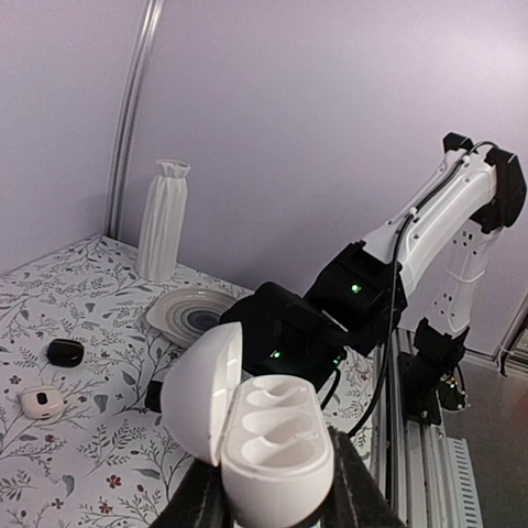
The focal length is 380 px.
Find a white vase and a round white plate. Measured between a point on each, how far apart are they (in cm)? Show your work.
White vase: at (161, 233), depth ≈ 70.1 cm
Round white plate: at (187, 312), depth ≈ 65.5 cm
Offset in the image plane ≈ 15.8 cm
Depth offset = 70.1 − 65.5 = 4.6 cm
Total distance = √(offset in the image plane² + depth offset²) = √(15.8² + 4.6²) = 16.5 cm
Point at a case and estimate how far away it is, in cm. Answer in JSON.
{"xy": [259, 428], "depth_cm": 7.8}
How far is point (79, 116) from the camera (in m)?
0.668
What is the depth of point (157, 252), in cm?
71.7
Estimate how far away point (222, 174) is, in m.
0.808
